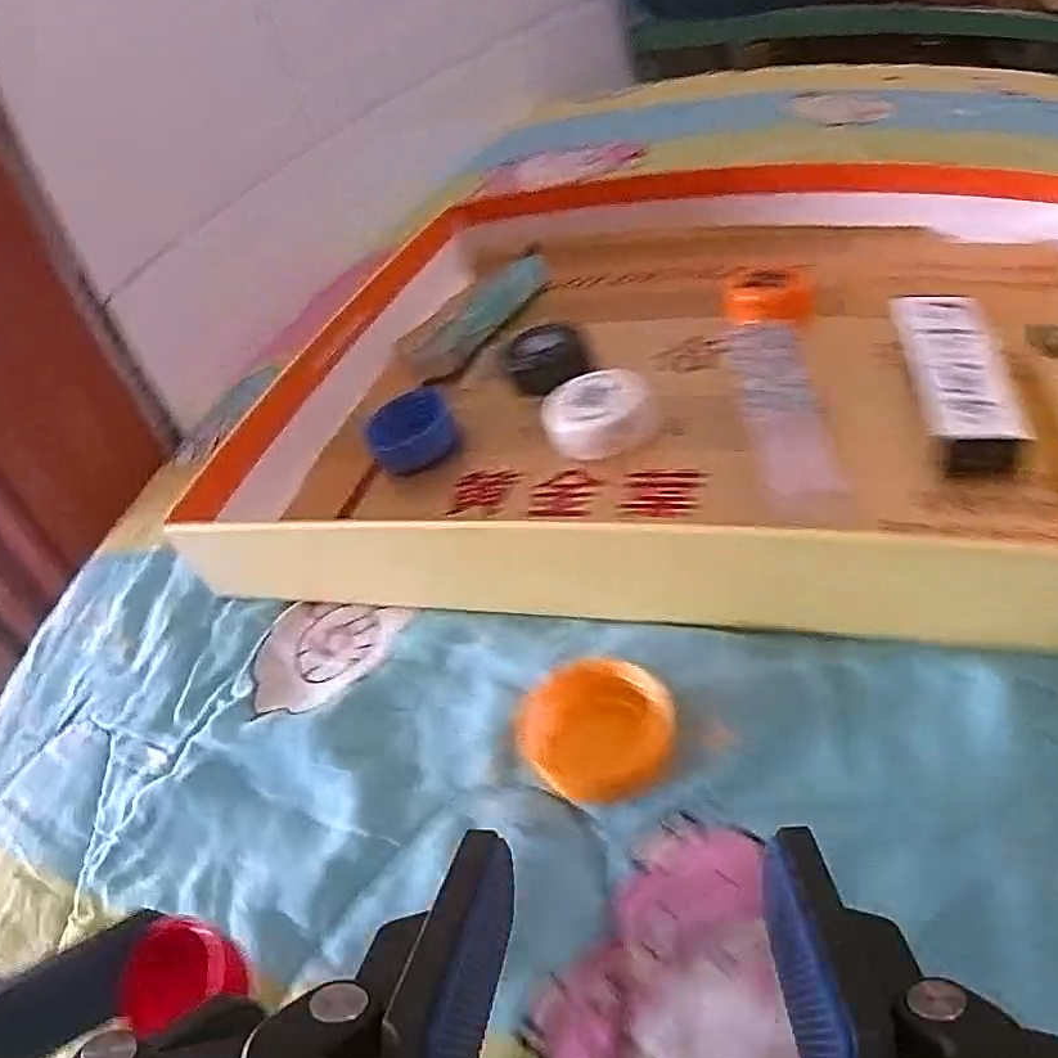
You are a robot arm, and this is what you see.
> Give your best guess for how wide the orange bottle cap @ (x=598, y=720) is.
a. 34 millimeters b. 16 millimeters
a
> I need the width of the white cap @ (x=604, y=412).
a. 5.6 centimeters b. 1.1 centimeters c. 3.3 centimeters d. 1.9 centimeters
c
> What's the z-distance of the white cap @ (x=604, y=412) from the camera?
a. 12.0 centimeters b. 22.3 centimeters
b
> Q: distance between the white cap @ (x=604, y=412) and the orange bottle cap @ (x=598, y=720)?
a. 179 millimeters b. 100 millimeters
b
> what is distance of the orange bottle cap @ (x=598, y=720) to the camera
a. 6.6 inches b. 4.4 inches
a
